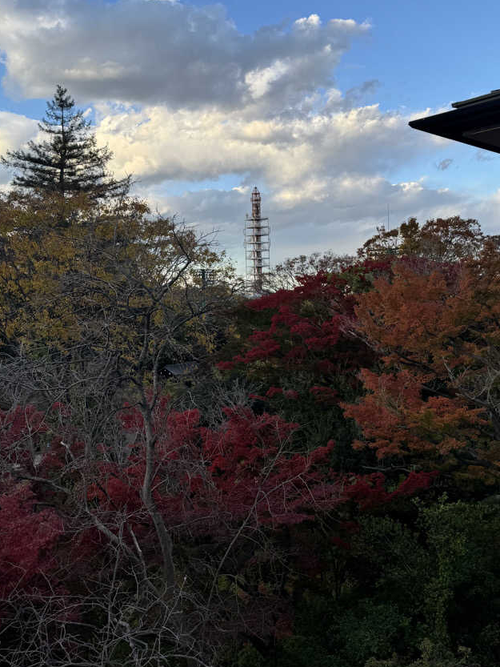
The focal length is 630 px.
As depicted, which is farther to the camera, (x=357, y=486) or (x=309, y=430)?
(x=309, y=430)

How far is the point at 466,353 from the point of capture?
1108 cm

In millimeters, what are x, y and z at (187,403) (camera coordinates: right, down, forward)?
(-1876, 2115, 19330)

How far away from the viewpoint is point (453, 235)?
80.7 ft

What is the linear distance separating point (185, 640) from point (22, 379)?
126 inches

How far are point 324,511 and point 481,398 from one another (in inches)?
200

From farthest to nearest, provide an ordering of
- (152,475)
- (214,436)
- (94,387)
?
(214,436), (94,387), (152,475)

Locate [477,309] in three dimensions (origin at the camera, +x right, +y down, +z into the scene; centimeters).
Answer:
(392, -41, 1080)

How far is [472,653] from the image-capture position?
9539 millimetres

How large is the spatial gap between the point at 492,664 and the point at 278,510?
4.23 m

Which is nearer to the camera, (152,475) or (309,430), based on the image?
(152,475)

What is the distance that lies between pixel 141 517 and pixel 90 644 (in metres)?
1.90

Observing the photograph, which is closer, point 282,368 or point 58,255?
point 282,368

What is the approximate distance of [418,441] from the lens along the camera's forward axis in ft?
35.1

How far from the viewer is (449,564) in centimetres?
985

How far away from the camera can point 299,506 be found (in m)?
9.07

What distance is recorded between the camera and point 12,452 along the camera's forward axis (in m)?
9.68

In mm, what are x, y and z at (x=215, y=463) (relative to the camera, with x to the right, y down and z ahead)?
(-484, 1832, 9116)

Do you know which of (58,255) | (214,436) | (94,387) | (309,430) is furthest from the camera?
(58,255)

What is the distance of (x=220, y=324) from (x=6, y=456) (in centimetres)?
1242

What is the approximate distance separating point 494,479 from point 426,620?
10.1 feet

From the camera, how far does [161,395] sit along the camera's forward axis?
355 inches

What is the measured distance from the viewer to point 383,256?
2308 cm
